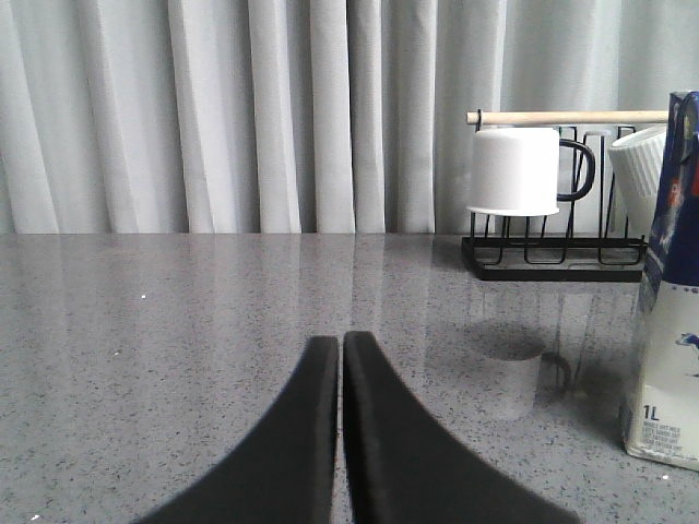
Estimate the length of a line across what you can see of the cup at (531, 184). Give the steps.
Real size ≈ 8.6 cm
Edge pixels: (531, 128), (531, 215)
Size in the image = 215 − 128 = 87 px
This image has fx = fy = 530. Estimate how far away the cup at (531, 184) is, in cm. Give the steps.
Depth = focal length × real size / size in the image = 530 × 8.6 / 87 = 52.4 cm
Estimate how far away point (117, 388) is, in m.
0.375
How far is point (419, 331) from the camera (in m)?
0.460
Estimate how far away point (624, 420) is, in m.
0.317
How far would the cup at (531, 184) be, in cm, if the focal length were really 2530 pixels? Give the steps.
Depth = focal length × real size / size in the image = 2530 × 8.6 / 87 = 250.1 cm
